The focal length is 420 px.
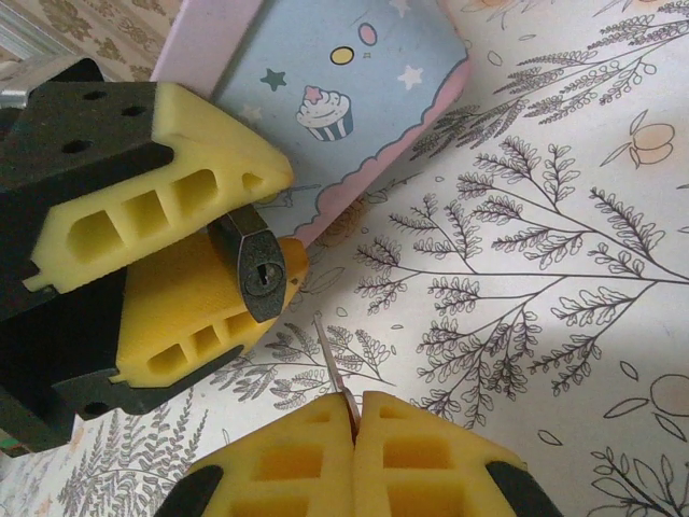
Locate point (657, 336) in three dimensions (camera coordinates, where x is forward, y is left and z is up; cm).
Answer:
(9.4, -7.0, -1.8)

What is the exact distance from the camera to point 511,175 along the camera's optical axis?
0.141 meters

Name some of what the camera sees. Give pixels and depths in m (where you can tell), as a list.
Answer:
- table (560, 323): 0.109 m
- key (329, 361)
- padlock (259, 277): 0.109 m
- pale blue tin (355, 97): 0.123 m

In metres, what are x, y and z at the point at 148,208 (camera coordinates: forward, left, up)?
(0.095, 0.046, 0.011)

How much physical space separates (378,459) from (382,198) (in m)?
0.130

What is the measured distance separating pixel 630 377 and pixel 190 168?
0.109 m

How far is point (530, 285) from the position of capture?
0.119m

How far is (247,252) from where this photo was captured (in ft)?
0.336

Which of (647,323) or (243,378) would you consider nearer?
(647,323)

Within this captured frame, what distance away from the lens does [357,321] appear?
0.520 feet

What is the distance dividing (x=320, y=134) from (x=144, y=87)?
5.0 cm

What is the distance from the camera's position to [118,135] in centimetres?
8.8

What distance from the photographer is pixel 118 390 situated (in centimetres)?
11.3

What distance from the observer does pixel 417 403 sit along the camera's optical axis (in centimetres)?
12.7

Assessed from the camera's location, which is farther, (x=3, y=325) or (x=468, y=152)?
(x=468, y=152)

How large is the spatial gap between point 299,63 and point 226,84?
0.070 feet

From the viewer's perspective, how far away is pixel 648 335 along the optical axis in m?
0.095

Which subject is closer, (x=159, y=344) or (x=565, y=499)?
(x=565, y=499)
